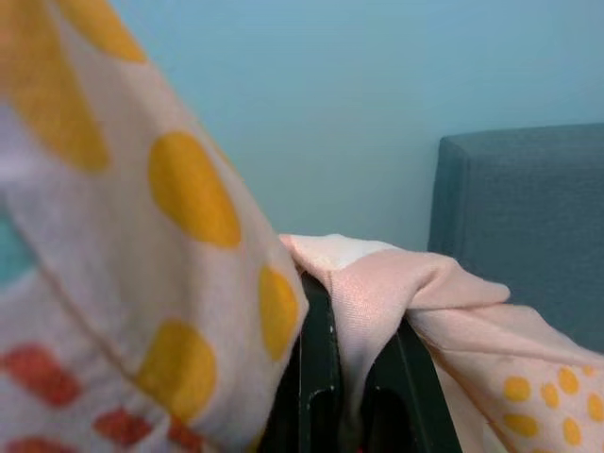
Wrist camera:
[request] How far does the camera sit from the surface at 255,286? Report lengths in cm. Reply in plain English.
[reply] Roughly 6.4 centimetres from the viewpoint.
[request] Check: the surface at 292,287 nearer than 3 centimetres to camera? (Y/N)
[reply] N
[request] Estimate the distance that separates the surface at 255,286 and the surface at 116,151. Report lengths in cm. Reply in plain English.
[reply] Close to 3.0 centimetres.
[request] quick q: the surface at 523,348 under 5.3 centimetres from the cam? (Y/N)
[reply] N
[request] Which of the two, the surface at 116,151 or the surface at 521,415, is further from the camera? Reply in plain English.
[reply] The surface at 521,415, I'd say.
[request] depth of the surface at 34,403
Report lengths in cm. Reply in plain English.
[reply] Somewhere near 5.1 centimetres.
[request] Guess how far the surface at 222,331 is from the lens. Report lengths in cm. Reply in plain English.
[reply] 6.0 centimetres, roughly.
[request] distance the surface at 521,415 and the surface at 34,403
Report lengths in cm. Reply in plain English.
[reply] It's about 10.2 centimetres.
